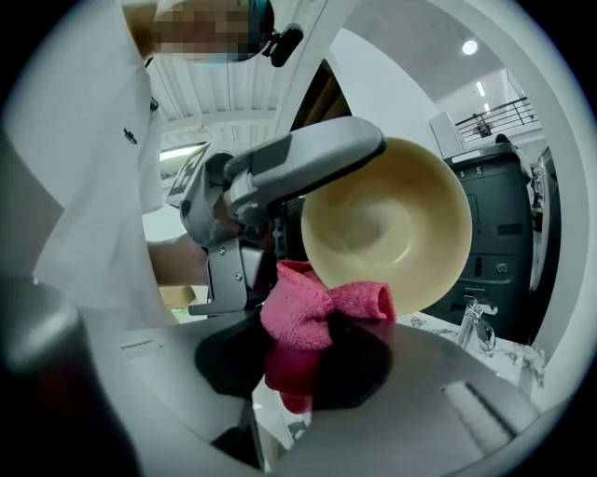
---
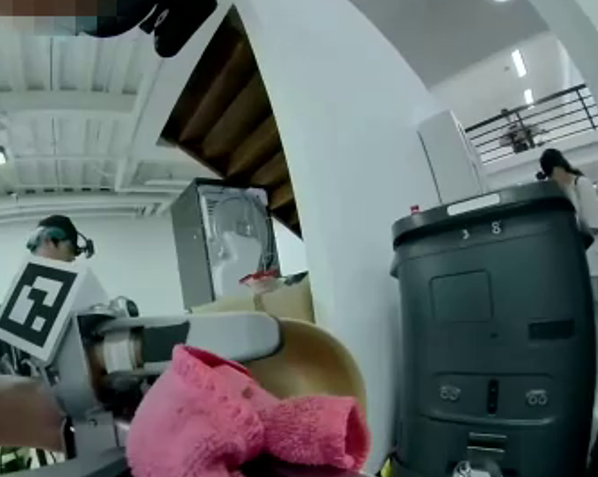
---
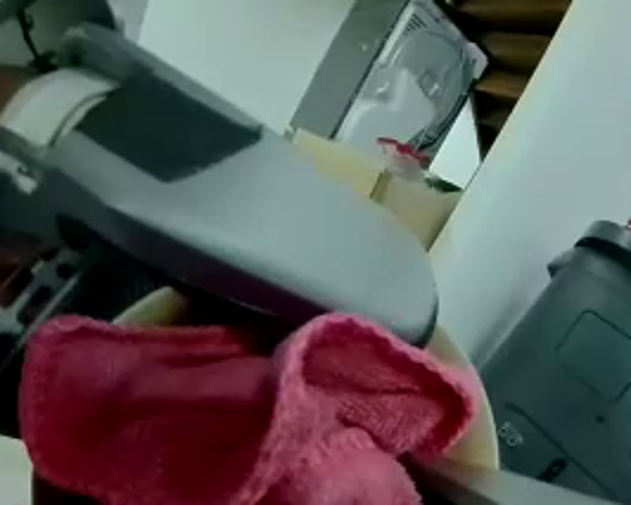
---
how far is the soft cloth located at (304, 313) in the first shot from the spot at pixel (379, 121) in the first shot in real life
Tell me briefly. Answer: They're about 1.170 meters apart.
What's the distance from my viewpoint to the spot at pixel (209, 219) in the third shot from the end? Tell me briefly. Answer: The depth is 0.095 meters.
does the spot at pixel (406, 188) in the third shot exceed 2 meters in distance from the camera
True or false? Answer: false
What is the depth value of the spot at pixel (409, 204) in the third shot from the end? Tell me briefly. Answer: 0.109 meters or so.
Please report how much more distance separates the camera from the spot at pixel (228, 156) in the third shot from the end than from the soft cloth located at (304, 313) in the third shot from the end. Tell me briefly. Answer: Something like 0.050 meters.
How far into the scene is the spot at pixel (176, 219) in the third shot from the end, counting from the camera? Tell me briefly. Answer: I'd estimate 2.239 meters.
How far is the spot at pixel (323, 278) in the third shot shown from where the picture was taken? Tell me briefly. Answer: Close to 0.075 meters.
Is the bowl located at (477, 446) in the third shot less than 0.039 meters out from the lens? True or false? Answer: false
